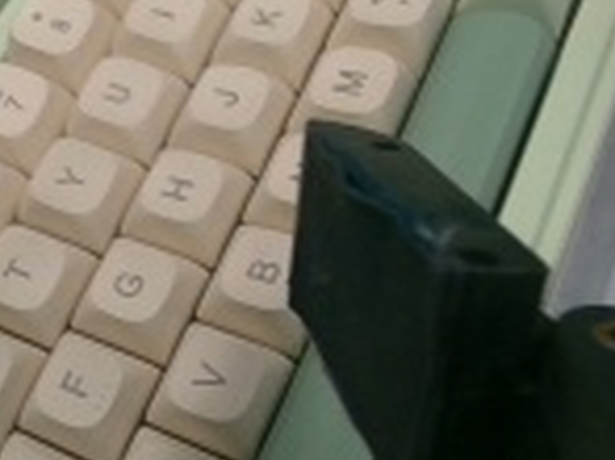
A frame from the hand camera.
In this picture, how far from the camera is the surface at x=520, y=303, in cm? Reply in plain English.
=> The camera sees the surface at x=520, y=303 at a depth of 8 cm.
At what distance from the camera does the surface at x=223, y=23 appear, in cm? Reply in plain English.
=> Relative to the camera, the surface at x=223, y=23 sits at a depth of 17 cm.
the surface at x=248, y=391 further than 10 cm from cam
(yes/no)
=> Yes
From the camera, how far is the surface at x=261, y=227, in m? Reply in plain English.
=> The distance between the lens and the surface at x=261, y=227 is 0.15 m.
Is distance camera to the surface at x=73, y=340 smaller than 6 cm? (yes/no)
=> No
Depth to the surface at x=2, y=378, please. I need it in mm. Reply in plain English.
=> The surface at x=2, y=378 has a depth from the camera of 139 mm.
